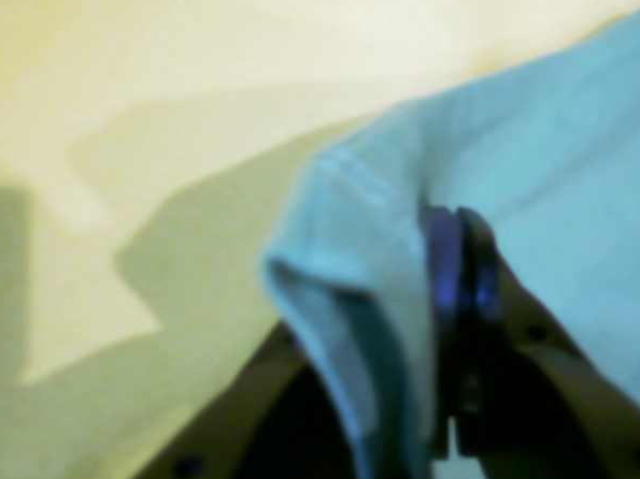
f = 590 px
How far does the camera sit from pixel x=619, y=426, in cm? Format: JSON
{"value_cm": 6.5}
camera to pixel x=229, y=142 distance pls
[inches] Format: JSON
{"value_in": 4.6}
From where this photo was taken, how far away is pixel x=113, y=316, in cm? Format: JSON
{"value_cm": 11.1}
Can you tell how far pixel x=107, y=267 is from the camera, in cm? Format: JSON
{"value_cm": 11.1}
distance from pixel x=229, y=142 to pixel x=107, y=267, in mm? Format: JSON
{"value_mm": 32}
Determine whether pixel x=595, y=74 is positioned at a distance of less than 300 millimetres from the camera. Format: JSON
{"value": true}
